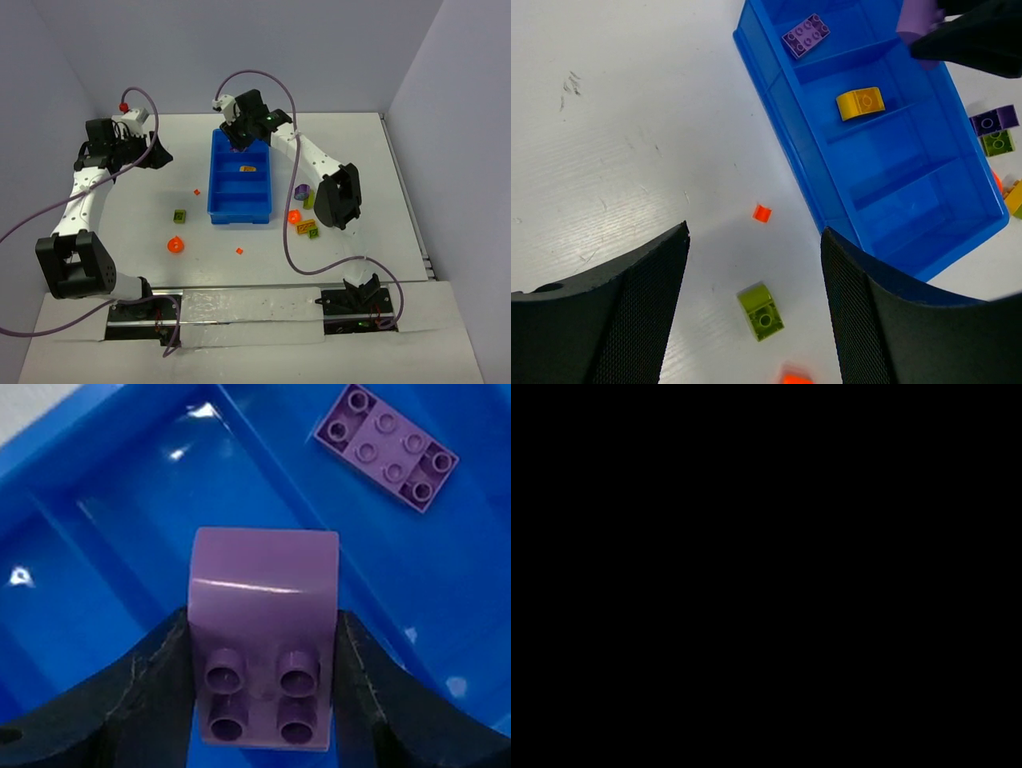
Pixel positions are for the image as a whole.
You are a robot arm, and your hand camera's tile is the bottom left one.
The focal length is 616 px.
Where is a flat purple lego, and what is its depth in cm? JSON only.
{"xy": [387, 447], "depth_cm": 28.1}
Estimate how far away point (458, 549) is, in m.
0.309
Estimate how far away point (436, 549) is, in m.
0.308
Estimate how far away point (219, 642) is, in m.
0.133
